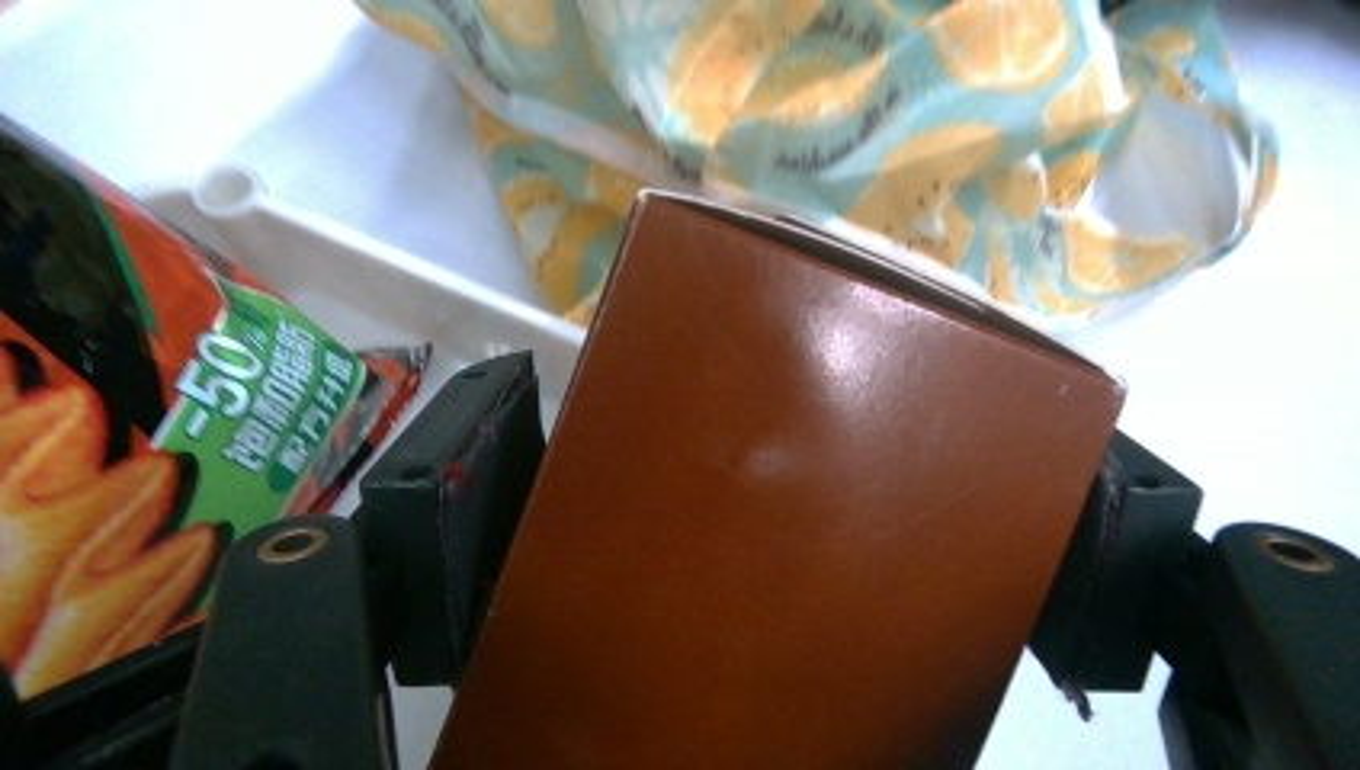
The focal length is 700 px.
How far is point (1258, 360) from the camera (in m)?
0.23
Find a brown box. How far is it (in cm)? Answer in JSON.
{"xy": [803, 495], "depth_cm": 6.8}
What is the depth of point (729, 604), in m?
0.07
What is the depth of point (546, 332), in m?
0.17
